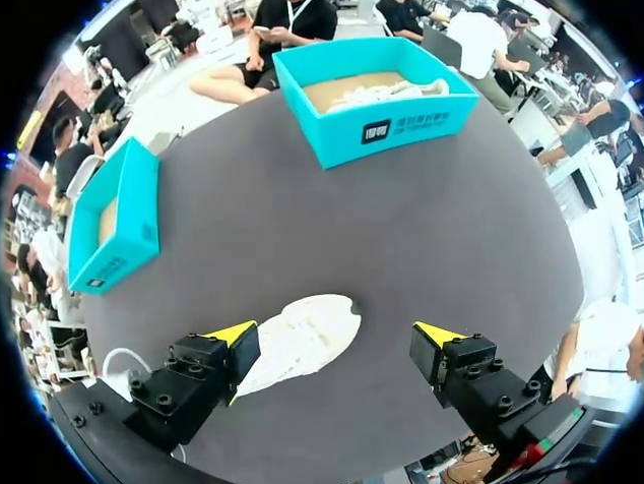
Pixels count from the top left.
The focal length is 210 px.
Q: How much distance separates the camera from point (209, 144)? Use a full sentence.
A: Point (209, 144) is at a depth of 0.453 m.
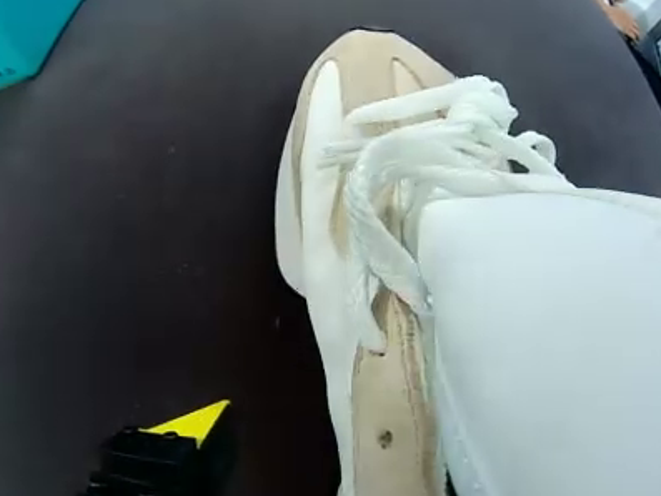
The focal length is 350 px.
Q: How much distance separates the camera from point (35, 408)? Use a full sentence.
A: Point (35, 408) is at a depth of 0.130 m.
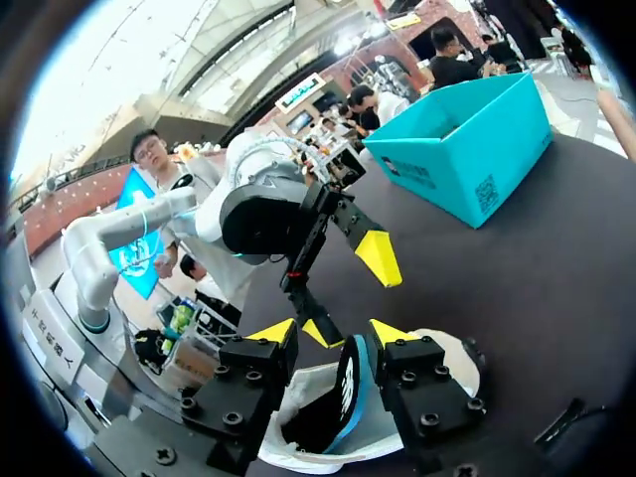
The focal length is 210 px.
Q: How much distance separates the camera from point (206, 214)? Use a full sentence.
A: Point (206, 214) is at a depth of 0.311 m.
